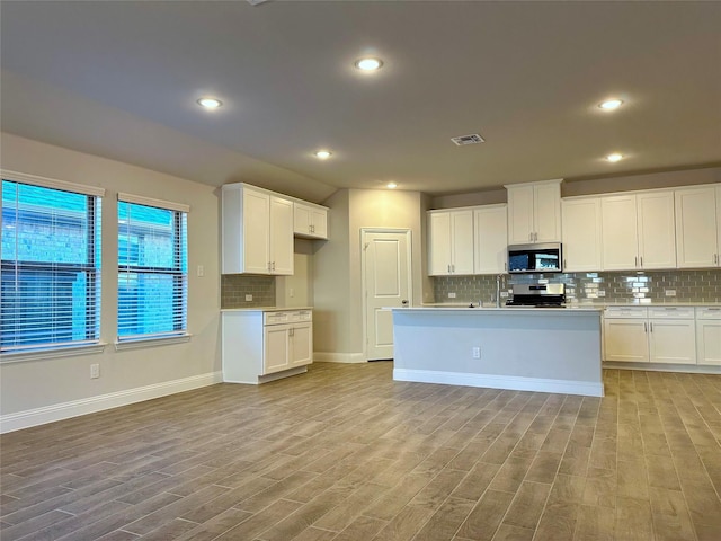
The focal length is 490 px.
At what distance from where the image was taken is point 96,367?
15.2 feet

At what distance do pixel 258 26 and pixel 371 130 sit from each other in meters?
2.05

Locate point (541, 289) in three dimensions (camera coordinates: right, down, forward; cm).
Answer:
(268, 28, 732)

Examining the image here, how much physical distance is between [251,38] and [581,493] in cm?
320

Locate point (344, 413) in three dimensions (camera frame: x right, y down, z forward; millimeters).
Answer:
(-146, 1271, 4398)

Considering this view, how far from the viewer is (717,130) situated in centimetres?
491

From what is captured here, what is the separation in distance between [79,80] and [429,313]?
4.05m

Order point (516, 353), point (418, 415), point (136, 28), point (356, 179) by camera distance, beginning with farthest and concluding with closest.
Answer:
point (356, 179)
point (516, 353)
point (418, 415)
point (136, 28)

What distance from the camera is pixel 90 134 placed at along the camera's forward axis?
4352 millimetres

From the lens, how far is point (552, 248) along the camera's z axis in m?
6.99

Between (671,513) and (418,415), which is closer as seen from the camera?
(671,513)

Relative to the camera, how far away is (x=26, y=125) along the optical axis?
3.98 m

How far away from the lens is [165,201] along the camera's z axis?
5.39m

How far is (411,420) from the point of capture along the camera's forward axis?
161 inches

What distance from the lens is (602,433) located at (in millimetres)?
3664

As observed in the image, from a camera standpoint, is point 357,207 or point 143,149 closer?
point 143,149

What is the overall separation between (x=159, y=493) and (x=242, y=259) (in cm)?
351

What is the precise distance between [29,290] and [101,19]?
247 cm

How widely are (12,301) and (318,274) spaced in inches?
170

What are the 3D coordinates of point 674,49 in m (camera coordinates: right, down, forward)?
(2.04, -1.44, 3.21)

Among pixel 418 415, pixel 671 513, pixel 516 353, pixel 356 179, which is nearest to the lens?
pixel 671 513

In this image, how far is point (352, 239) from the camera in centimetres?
753

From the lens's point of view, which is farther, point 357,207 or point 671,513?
point 357,207
